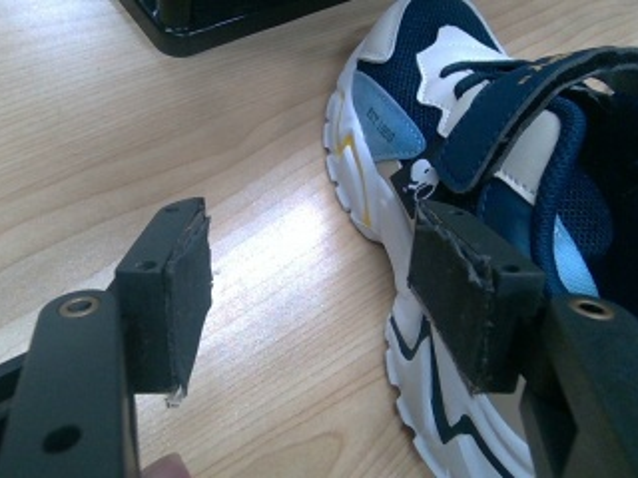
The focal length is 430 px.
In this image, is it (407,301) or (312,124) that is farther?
(312,124)

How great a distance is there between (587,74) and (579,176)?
1.75 inches

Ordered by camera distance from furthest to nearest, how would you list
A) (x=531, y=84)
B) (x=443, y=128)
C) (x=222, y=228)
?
(x=222, y=228) > (x=443, y=128) > (x=531, y=84)

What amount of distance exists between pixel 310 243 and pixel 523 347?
0.369 ft

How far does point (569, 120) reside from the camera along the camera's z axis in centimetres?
11.3

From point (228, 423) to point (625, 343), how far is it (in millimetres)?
119

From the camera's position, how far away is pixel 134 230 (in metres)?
0.165

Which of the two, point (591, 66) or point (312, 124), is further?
point (312, 124)

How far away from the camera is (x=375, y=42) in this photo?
19.2 cm

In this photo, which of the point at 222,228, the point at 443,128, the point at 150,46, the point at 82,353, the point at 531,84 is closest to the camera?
the point at 82,353

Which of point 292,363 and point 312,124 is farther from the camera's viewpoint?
point 312,124

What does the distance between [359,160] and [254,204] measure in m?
0.048

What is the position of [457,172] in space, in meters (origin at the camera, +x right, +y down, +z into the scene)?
(0.039, -0.019, 0.127)

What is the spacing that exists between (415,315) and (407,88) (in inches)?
3.39

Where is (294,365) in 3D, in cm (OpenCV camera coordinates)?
(-1.0, 4.7, 16.0)

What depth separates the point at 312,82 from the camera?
0.226 meters

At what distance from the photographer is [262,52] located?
225 mm

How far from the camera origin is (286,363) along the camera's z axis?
16.0 cm

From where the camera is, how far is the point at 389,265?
19.1cm

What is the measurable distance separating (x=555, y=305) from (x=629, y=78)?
103 mm

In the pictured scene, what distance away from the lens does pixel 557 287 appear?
4.11 inches

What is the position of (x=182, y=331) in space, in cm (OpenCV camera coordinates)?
(-2.7, 1.8, 8.3)

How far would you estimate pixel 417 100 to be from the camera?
0.164 meters
